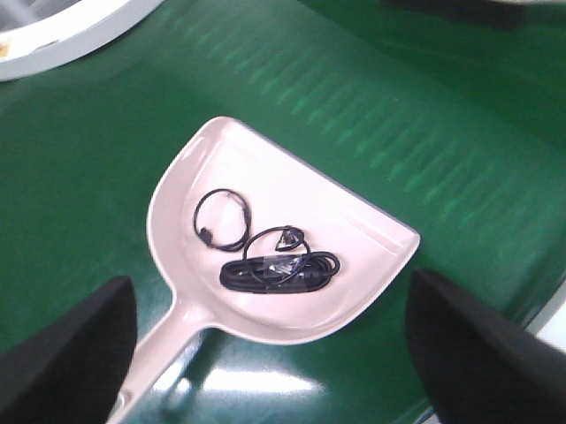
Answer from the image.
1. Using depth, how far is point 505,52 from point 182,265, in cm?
37.5 centimetres
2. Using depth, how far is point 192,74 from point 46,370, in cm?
45.2 centimetres
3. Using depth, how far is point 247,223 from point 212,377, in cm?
13.8 centimetres
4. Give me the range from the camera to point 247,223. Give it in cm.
41.3 centimetres
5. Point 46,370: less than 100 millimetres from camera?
yes
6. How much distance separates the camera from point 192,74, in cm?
49.0 centimetres
